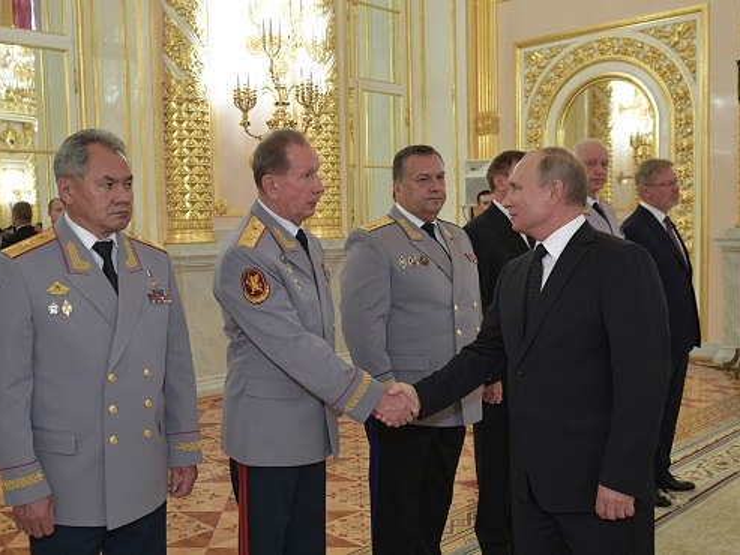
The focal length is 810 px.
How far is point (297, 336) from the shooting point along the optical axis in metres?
2.19

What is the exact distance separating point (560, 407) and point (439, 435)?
0.79 metres

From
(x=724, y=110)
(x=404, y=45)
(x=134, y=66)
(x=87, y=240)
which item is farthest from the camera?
(x=404, y=45)

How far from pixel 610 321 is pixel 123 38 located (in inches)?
210

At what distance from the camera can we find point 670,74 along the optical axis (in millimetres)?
7875

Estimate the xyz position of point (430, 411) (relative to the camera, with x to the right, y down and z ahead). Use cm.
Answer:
(18, 41, 248)

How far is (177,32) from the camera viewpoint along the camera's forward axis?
6.42 metres

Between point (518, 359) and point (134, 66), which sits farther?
point (134, 66)

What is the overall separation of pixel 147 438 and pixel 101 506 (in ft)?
0.61

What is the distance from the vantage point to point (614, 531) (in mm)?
1964

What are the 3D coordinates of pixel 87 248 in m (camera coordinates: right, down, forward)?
(-0.67, -0.07, 1.98)

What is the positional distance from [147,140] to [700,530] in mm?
4759

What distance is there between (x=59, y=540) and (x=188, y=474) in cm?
35

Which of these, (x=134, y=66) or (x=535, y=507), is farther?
(x=134, y=66)

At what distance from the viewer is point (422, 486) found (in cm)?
272

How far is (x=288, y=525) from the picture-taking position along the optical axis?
2.34 metres

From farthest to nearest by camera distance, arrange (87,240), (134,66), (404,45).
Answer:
(404,45)
(134,66)
(87,240)

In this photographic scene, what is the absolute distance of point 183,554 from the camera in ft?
11.0

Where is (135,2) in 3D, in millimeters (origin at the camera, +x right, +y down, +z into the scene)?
(-1774, -2090, 6248)

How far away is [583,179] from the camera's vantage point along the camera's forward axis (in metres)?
2.07

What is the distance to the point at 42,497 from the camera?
183 centimetres

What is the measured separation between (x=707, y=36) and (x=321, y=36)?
364cm
